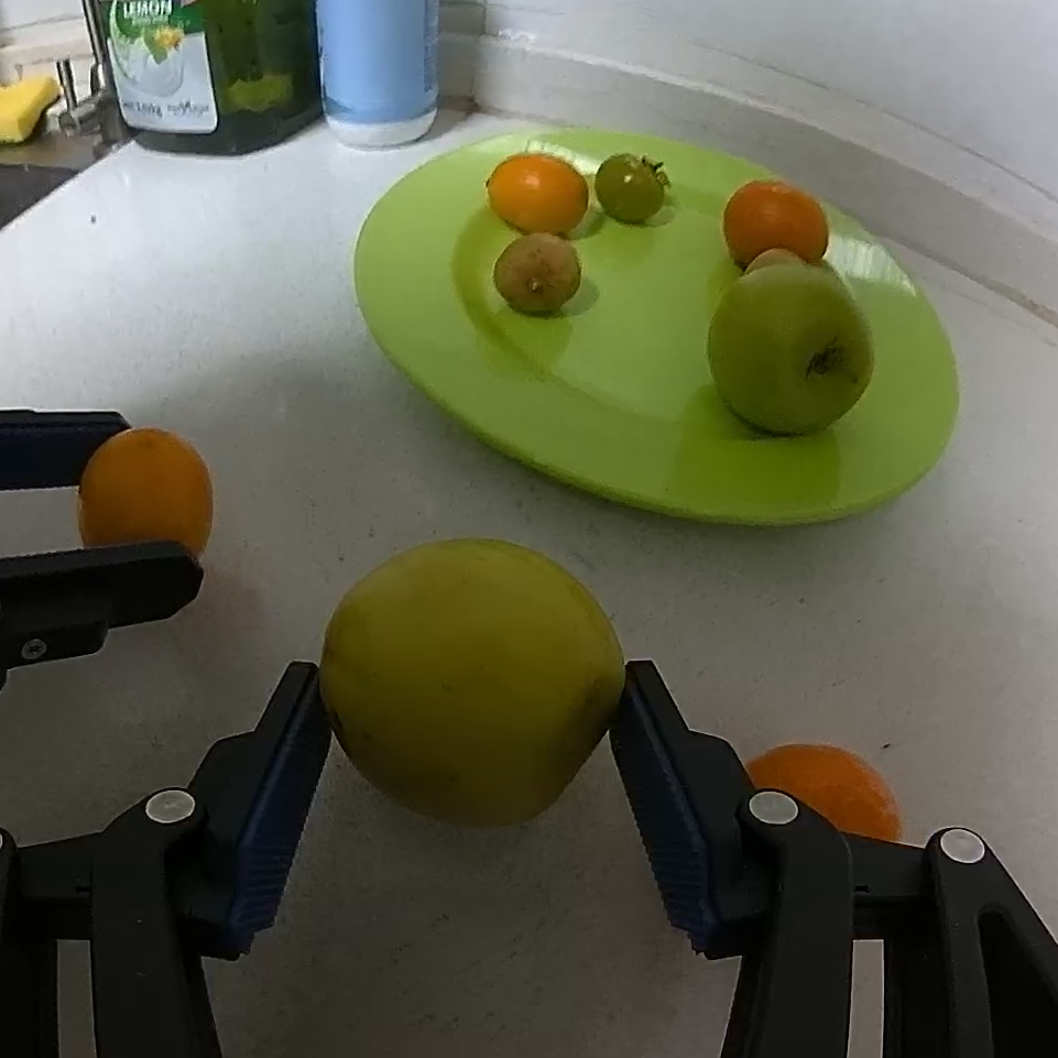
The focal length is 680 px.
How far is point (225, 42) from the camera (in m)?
0.26
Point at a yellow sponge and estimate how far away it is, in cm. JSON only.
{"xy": [4, 116], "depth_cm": 38.2}
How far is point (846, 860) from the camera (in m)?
0.06
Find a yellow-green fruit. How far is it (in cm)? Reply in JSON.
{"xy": [469, 667], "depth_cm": 9.4}
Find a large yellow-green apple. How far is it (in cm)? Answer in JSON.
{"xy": [793, 359], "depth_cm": 16.4}
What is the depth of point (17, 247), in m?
0.27
